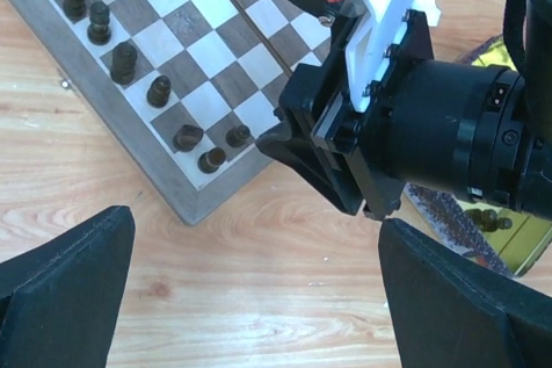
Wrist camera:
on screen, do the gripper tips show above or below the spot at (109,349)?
The gripper tips appear above the spot at (109,349) in the photo.
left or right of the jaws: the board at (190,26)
Pretty sure it's left.
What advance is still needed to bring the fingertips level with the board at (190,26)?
Something like 26.0 centimeters.
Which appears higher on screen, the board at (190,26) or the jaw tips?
In the photo, the board at (190,26) appears higher than the jaw tips.
